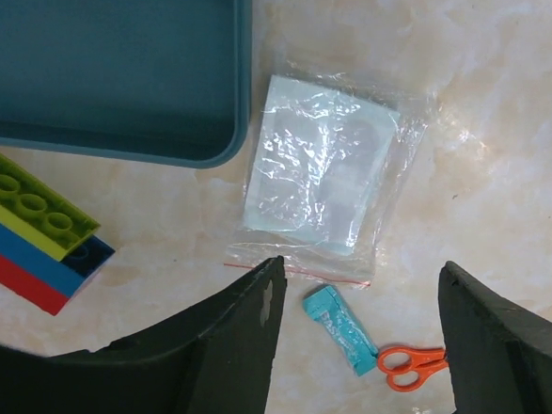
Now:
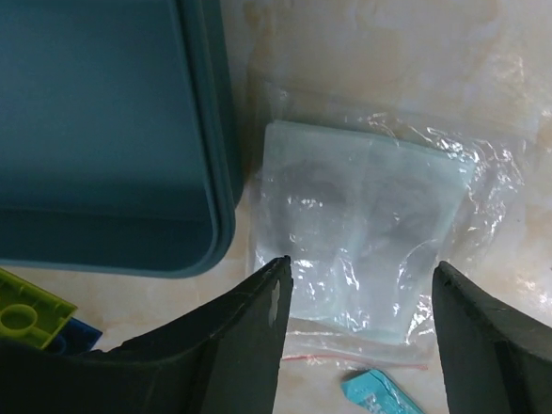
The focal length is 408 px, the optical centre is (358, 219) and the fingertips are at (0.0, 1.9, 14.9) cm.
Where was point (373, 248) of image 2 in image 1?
[333, 173]
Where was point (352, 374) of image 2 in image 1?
[311, 290]
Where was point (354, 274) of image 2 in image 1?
[318, 194]
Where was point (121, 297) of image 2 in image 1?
[139, 216]
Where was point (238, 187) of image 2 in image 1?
[251, 111]
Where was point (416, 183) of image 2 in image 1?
[364, 124]
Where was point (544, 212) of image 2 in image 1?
[445, 153]
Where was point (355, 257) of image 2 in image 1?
[321, 179]
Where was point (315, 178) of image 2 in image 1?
[299, 115]
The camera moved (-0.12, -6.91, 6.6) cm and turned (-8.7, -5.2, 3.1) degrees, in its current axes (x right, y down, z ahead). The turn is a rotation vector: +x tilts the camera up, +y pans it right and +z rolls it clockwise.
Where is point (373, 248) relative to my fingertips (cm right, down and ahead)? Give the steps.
Same point in image 1: (333, 173)
Lens distortion: small
Without the rotation = (333, 173) rotated by (8.7, 5.2, -3.1) degrees = (366, 109)
Disparity in y = 109 - 248 = -139 px
Pixels from centre = 109 - 219 = -110 px
Depth = (focal length * move down - pixels from centre * move ahead) / disparity = (408 * (-6.91) - (-110) * 6.6) / (-139) = (-2819.28 - (-726)) / (-139) = -2093.28 / (-139) = 15.1 cm
Right of the camera = (x - centre x) * depth / focal length = (373 - 358) * 15.1 / 408 = 0.6 cm
Down from the camera = (y - centre y) * depth / focal length = (248 - 219) * 15.1 / 408 = 1.1 cm
From the fingertips = (right, down, depth) - fingertips = (0.6, 1.1, 15.1) - (0.0, 1.9, 14.9) = (0.6, -0.8, 0.2) cm
Between the fingers? maybe
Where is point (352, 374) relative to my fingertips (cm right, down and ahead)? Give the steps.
Same point in image 1: (311, 290)
Lens distortion: small
Without the rotation = (311, 290) rotated by (8.7, 5.2, -3.1) degrees = (351, 228)
Disparity in y = 228 - 374 = -146 px
Pixels from centre = 228 - 219 = 9 px
Depth = (focal length * move down - pixels from centre * move ahead) / disparity = (408 * (-6.91) - 9 * 6.6) / (-146) = (-2819.28 - 59.4) / (-146) = -2878.68 / (-146) = 19.7 cm
Right of the camera = (x - centre x) * depth / focal length = (352 - 358) * 19.7 / 408 = -0.3 cm
Down from the camera = (y - centre y) * depth / focal length = (374 - 219) * 19.7 / 408 = 7.5 cm
From the fingertips = (right, down, depth) - fingertips = (-0.3, 7.5, 19.7) - (0.0, 1.9, 14.9) = (-0.3, 5.6, 4.8) cm
Between the fingers? no
